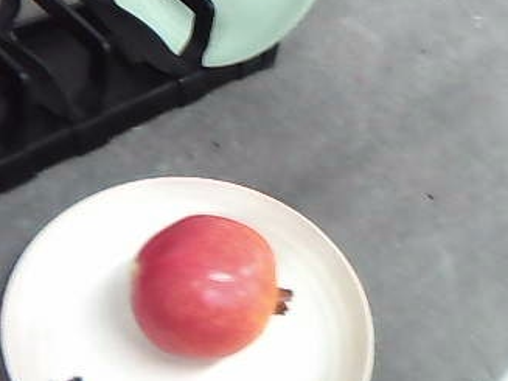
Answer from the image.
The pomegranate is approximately 0.080 m in width.
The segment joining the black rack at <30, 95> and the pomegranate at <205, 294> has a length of 0.167 m.
